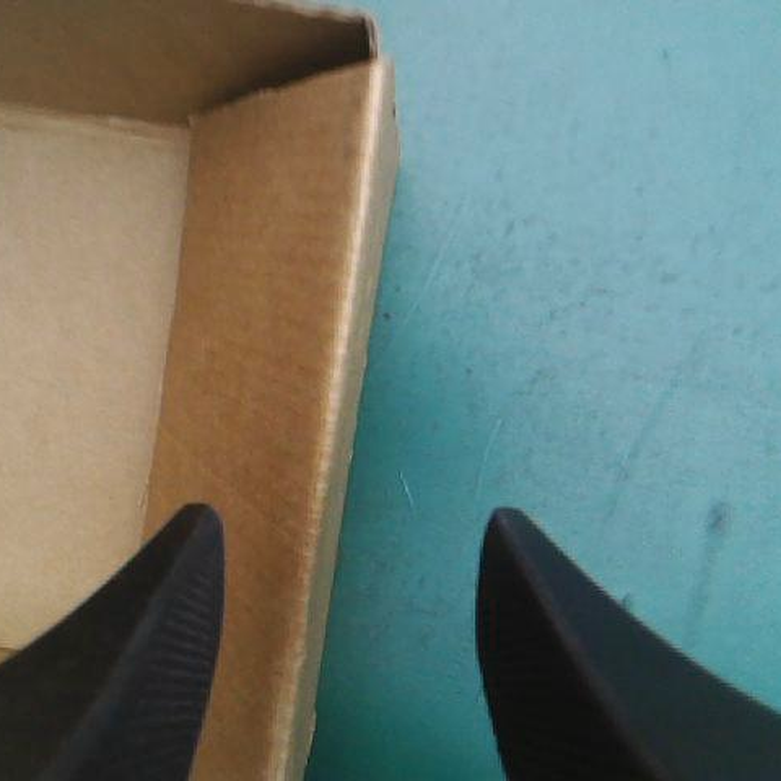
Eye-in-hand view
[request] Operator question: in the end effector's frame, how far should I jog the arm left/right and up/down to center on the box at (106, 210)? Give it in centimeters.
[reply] Left 7.7cm, then up 2.4cm.
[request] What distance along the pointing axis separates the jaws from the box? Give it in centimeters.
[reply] 15.5cm.
